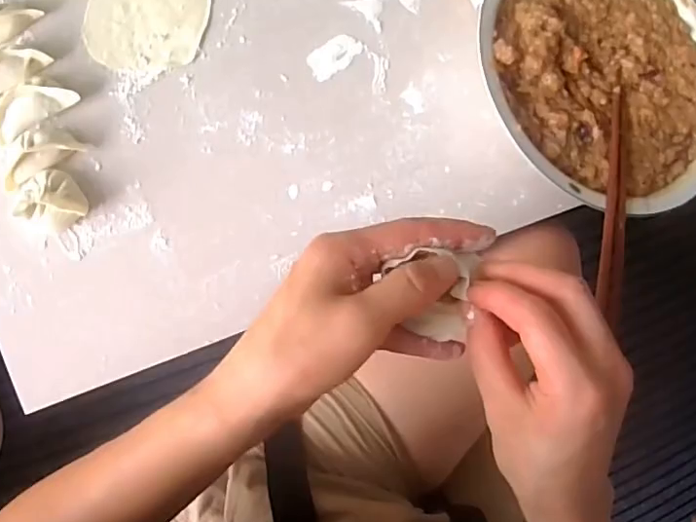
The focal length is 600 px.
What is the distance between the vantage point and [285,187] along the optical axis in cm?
43.7

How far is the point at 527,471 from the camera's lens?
0.847 ft

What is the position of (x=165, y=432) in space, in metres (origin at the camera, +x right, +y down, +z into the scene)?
(-0.083, 0.077, 0.256)

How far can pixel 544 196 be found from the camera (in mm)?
461

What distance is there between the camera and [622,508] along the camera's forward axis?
1.092m

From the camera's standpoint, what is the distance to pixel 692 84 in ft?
1.352

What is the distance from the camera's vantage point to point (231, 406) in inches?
9.78

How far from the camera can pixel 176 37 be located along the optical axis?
0.429 meters

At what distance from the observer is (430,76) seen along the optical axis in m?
0.452

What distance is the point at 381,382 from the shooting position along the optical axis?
1.515 ft

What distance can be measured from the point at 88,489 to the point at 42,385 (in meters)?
0.187

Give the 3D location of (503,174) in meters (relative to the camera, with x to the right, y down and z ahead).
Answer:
(0.122, -0.069, 0.456)

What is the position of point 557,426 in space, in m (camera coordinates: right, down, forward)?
(0.092, 0.070, 0.243)
